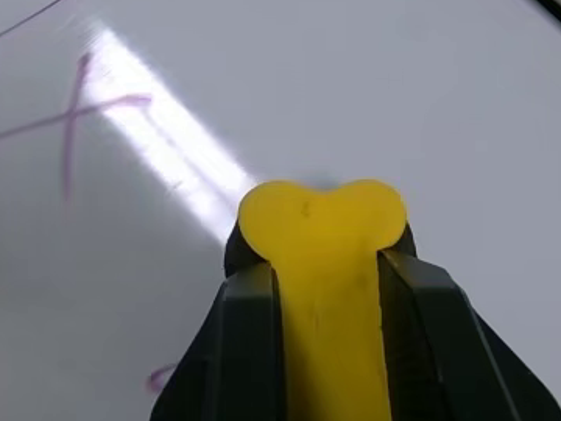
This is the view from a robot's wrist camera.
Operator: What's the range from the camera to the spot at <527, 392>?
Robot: 6.8 cm.
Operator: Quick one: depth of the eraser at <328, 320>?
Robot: 9.9 cm.
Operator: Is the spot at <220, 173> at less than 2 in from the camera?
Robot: No.
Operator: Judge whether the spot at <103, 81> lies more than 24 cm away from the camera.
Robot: No.
